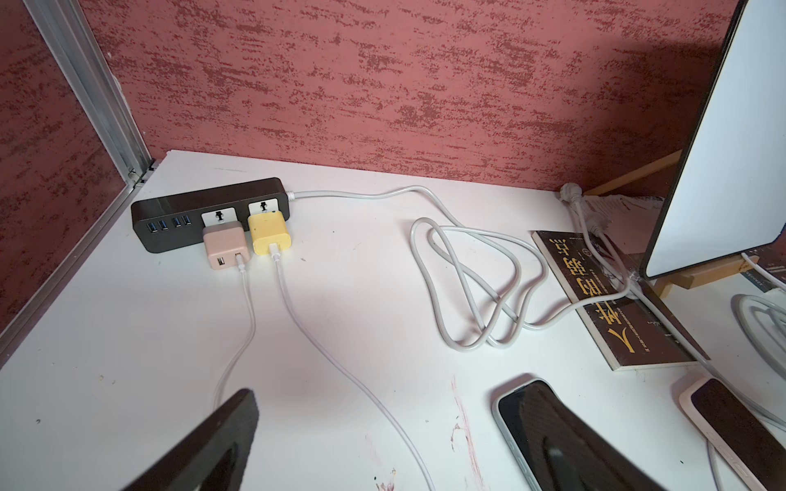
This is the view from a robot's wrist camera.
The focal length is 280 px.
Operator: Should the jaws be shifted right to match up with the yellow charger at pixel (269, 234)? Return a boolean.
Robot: False
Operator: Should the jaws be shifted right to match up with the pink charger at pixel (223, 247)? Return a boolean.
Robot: False
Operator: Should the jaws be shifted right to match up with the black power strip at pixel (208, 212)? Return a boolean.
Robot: False
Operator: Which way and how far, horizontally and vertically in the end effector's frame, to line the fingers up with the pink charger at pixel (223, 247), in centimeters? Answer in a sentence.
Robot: The in-plane displacement from the gripper axis to the pink charger at pixel (223, 247) amounts to 18.4 cm to the left and 5.3 cm down.
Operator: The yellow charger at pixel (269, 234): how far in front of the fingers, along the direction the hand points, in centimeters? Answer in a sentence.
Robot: Projected onto the approach axis, the distance from the fingertips to the yellow charger at pixel (269, 234) comes to 23.5 cm.
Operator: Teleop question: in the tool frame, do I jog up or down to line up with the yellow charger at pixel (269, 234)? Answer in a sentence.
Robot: To aim directly at the yellow charger at pixel (269, 234), the end effector must shift, in its own frame, down.
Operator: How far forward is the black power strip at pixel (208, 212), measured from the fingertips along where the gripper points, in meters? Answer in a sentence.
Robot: Looking down the gripper's axis, the fingertips are behind the black power strip at pixel (208, 212) by 0.232 m.
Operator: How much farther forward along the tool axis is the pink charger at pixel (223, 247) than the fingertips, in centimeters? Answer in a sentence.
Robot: Along the gripper's pointing direction, the pink charger at pixel (223, 247) lies ahead of the fingertips by 20.8 cm.
